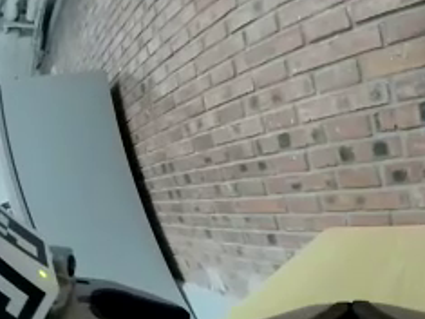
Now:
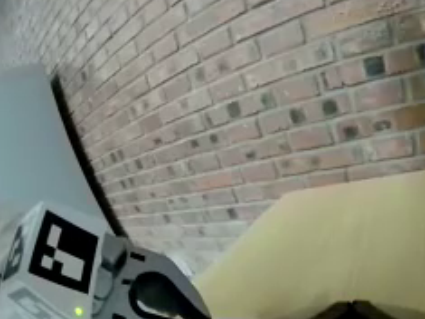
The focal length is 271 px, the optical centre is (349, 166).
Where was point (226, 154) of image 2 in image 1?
[273, 182]
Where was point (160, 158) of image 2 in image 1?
[208, 176]
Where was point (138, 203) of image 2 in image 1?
[182, 215]
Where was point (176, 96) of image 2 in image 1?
[229, 121]
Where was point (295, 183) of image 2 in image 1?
[338, 220]
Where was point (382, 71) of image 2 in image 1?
out of view
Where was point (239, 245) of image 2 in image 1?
[277, 275]
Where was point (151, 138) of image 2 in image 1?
[201, 156]
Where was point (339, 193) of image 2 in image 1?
[381, 237]
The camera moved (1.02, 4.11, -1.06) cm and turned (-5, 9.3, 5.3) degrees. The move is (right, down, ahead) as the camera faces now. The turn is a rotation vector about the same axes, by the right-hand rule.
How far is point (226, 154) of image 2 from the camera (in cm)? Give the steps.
Match in image 1: (273, 182)
Lens distortion: too large to triangulate
Estimated depth ≈ 73.8 cm
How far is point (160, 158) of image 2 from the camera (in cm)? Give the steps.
Match in image 1: (208, 176)
Lens distortion: too large to triangulate
Estimated depth ≈ 82.9 cm
